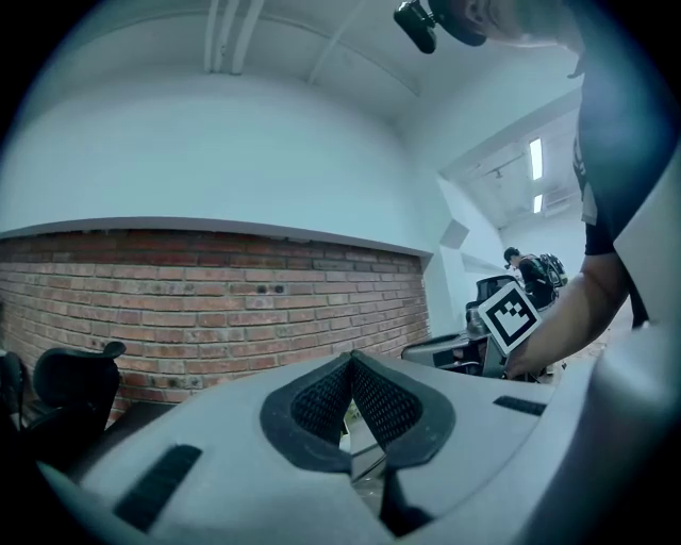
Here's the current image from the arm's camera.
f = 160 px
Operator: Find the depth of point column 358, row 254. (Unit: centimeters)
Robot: Point column 358, row 254 sits about 90.9 centimeters away.
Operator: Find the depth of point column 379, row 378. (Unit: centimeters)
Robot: Point column 379, row 378 sits about 7.6 centimeters away.
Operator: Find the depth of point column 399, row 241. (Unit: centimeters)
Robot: Point column 399, row 241 sits about 93.2 centimeters away.
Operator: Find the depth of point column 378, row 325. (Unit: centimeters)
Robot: Point column 378, row 325 sits about 86.4 centimeters away.
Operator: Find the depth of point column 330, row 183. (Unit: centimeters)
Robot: Point column 330, row 183 sits about 75.6 centimeters away.
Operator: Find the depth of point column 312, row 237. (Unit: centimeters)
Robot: Point column 312, row 237 sits about 70.5 centimeters away.
